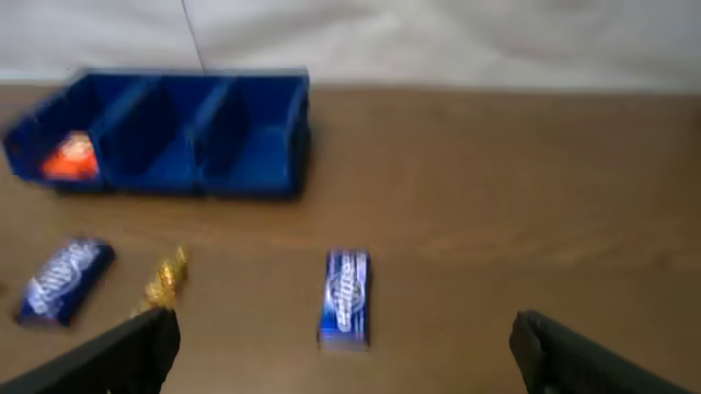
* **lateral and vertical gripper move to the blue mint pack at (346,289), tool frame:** 0.4 cm left; 11.6 cm down.
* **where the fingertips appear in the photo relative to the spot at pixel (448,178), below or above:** Below.
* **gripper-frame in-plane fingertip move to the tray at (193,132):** 15.7 cm left; 3.4 cm down.
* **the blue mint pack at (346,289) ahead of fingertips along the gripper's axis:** 13.6 cm.
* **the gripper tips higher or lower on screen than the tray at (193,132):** Lower.
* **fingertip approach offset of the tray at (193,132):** 26.4 cm.
